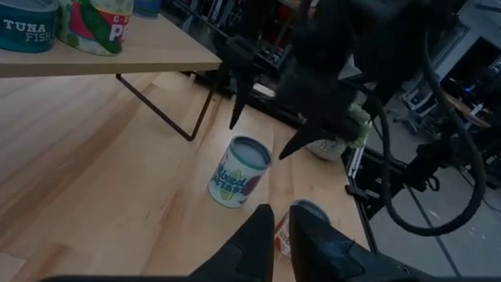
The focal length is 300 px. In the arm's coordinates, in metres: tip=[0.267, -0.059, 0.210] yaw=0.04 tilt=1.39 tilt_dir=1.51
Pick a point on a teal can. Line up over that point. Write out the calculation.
Teal can: at (12, 24)
Where the gripper would land: below the image
Error right in the image ~ -0.192 m
Error up in the image ~ 0.159 m
Image right, in the arm's axes = (cos(yaw), sin(yaw)) = (cos(0.04), sin(0.04)) = (0.999, 0.040)
Image up, in the arm's axes = (-sin(yaw), cos(yaw)) = (-0.040, 0.999)
Move = error right * image right + error up * image up = -0.192 * (0.999, 0.040) + 0.159 * (-0.040, 0.999) = (-0.198, 0.151) m
Goal = tip + move = (0.267, -0.059) + (-0.198, 0.151) = (0.069, 0.092) m
Distance to move = sqrt((-0.198)**2 + 0.151**2) = 0.249 m
Lined up to begin with (within 0.02 m)? 0.249 >= 0.02, so no
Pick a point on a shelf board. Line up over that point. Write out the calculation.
Shelf board: at (161, 50)
Where the gripper would land: below the image
Error right in the image ~ -0.114 m
Error up in the image ~ 0.296 m
Image right, in the arm's axes = (cos(yaw), sin(yaw)) = (cos(0.04), sin(0.04)) = (0.999, 0.040)
Image up, in the arm's axes = (-sin(yaw), cos(yaw)) = (-0.040, 0.999)
Move = error right * image right + error up * image up = -0.114 * (0.999, 0.040) + 0.296 * (-0.040, 0.999) = (-0.126, 0.291) m
Goal = tip + move = (0.267, -0.059) + (-0.126, 0.291) = (0.141, 0.232) m
Distance to move = sqrt((-0.126)**2 + 0.291**2) = 0.317 m
Lined up to begin with (within 0.02 m)? 0.317 >= 0.02, so no
